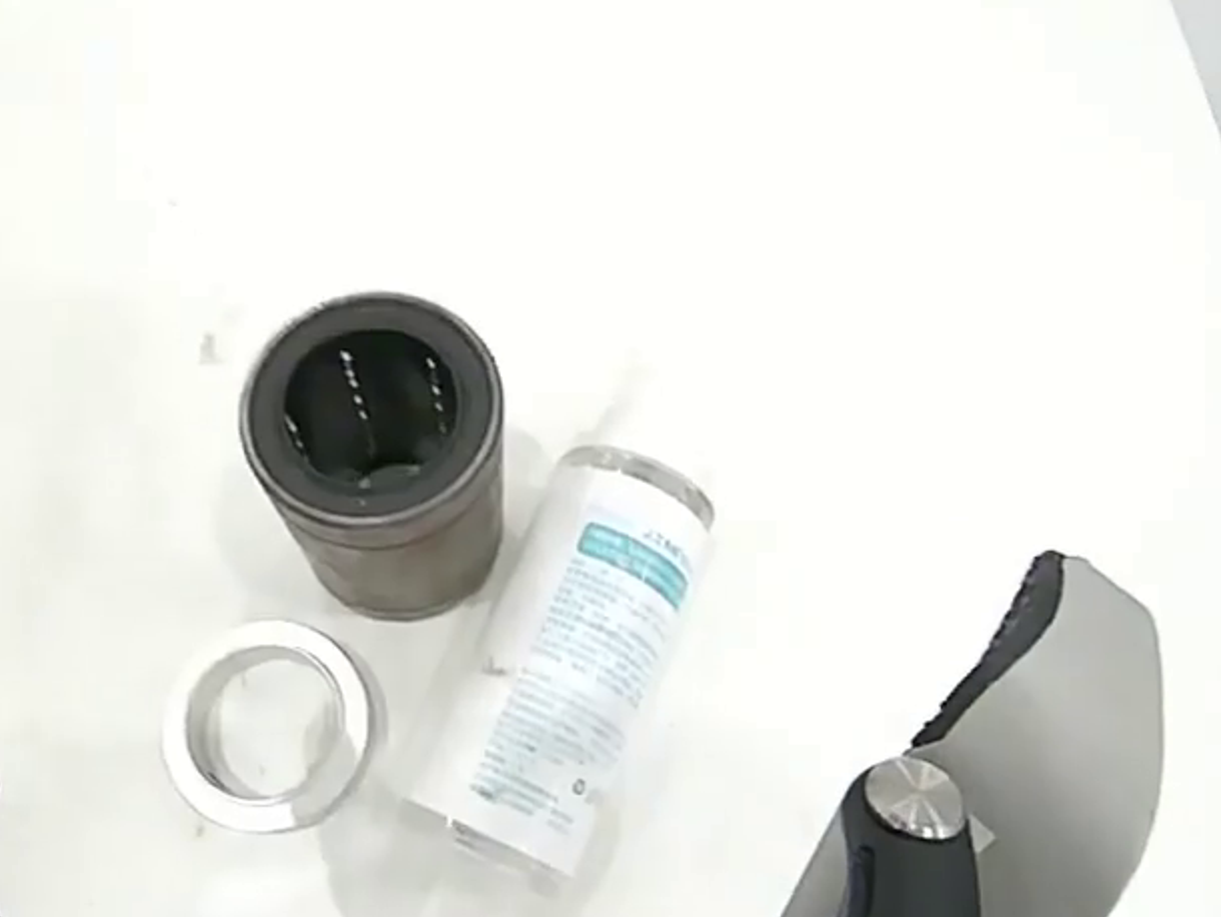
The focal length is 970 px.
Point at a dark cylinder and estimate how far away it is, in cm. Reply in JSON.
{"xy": [377, 401], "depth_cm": 21.3}
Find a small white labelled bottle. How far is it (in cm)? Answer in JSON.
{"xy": [519, 769], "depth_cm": 19.0}
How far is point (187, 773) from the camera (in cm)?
22.0
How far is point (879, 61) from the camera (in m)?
0.294
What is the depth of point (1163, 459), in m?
0.245
